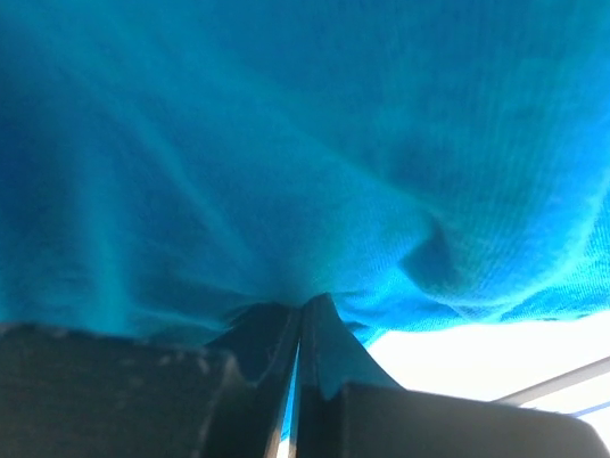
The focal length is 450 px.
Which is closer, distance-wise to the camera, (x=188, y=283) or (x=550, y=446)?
(x=550, y=446)

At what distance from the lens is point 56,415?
32 mm

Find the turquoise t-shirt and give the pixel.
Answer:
(287,120)

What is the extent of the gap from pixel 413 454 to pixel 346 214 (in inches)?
3.22

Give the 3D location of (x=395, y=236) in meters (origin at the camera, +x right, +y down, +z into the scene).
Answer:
(0.023, 0.002, 0.115)

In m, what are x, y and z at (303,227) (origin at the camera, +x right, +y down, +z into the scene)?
(0.000, 0.000, 0.110)

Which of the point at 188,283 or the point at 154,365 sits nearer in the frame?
the point at 154,365

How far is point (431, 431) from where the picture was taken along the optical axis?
32 millimetres

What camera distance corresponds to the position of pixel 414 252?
0.387 ft

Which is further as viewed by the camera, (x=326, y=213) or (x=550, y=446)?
(x=326, y=213)

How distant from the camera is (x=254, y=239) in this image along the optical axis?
114 mm

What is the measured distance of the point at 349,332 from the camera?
9.4 cm

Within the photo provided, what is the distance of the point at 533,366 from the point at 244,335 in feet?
0.919

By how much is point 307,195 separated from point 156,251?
0.143 feet

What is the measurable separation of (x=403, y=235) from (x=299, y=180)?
0.104 ft

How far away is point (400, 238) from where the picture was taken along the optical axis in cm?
11.5

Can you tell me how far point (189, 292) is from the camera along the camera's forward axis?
0.406ft

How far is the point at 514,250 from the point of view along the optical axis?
4.15 inches
